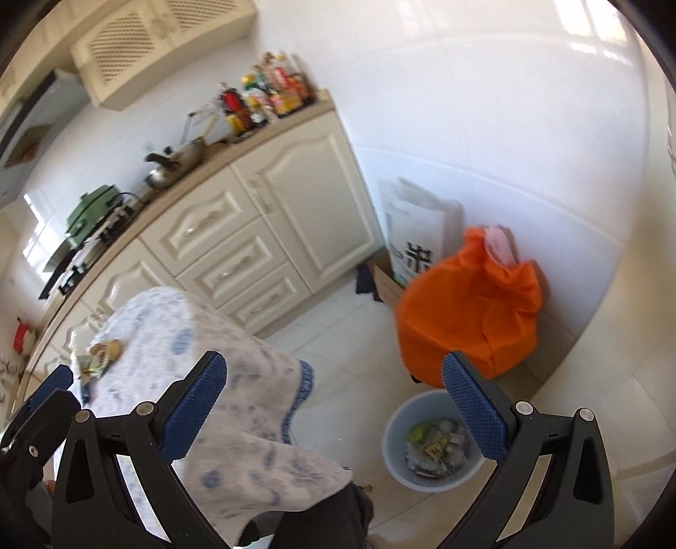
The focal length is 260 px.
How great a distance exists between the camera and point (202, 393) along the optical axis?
8.3 cm

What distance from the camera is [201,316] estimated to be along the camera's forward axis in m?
0.309

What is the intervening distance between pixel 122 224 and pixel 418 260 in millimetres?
1192

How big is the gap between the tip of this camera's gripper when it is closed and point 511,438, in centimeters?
9.3

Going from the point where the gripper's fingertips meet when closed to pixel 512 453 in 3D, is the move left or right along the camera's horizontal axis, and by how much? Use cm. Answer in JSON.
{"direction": "right", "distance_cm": 4.6}

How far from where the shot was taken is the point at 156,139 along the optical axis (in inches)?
37.90

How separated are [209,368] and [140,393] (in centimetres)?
26.5

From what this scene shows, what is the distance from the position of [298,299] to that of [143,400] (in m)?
0.929

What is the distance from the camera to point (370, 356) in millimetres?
948

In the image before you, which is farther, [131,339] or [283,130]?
[283,130]

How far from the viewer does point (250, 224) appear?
88.0 cm

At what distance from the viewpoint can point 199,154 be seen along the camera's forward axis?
0.849 metres

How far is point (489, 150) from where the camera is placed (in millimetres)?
396

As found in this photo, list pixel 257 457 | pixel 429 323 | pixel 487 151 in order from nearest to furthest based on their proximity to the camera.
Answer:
pixel 257 457 → pixel 487 151 → pixel 429 323

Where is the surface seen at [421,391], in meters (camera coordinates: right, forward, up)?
(0.302, 0.780, -0.381)

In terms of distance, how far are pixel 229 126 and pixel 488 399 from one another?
55.67 inches

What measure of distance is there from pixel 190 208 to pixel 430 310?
770 mm

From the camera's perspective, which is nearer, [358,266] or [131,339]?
[131,339]

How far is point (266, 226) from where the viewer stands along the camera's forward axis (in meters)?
0.914

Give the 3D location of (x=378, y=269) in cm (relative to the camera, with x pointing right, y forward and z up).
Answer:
(17.1, 94.0, 2.9)

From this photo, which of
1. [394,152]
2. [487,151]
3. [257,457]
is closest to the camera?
[257,457]

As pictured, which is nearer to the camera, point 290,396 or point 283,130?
point 290,396

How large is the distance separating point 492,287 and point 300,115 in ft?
2.519

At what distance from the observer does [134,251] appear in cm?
71.8

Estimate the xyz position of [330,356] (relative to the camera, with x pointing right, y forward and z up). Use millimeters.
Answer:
(-5, 1015, -314)

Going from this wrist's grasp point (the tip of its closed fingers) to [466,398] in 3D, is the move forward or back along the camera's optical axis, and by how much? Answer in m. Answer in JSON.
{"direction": "back", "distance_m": 0.047}

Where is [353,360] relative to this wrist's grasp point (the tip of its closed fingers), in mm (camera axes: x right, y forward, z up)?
(84, 833, -279)
